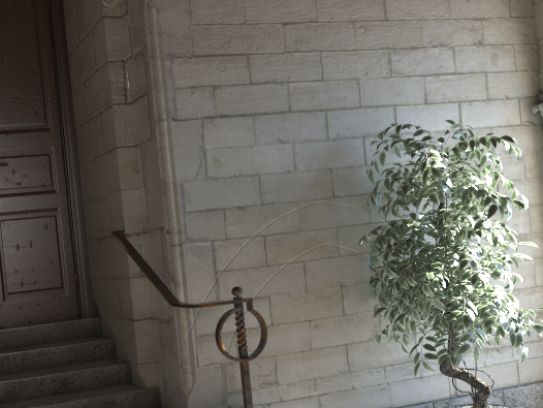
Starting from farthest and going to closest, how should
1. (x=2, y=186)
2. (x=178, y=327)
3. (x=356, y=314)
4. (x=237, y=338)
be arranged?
(x=2, y=186), (x=356, y=314), (x=178, y=327), (x=237, y=338)

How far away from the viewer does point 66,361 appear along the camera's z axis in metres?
4.56

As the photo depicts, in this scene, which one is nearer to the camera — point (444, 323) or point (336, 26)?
point (444, 323)

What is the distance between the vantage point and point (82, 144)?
4845 mm

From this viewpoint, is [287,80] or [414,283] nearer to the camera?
[414,283]

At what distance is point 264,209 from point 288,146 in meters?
0.31

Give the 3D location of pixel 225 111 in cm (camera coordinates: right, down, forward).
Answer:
(-21, -41, 407)

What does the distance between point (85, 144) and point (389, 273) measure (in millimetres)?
1847

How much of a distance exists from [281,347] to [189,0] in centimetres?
159

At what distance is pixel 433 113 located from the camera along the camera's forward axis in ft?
14.9

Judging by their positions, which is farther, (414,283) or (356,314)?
(356,314)

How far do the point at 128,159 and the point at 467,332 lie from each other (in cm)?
171

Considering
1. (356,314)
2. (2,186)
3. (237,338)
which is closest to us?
(237,338)

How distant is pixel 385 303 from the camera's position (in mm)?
3979

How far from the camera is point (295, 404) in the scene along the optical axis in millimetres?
4128

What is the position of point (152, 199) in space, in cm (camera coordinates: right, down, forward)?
(-54, -2, 411)

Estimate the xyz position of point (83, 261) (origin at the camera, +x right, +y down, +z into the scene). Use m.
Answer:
(-1.03, 0.32, 4.92)

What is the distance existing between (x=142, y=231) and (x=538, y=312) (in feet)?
6.66

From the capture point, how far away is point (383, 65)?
174 inches

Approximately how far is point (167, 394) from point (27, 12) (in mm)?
2227

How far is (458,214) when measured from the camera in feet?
12.6

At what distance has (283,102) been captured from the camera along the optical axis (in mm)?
4194

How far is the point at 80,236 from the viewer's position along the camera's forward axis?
492cm
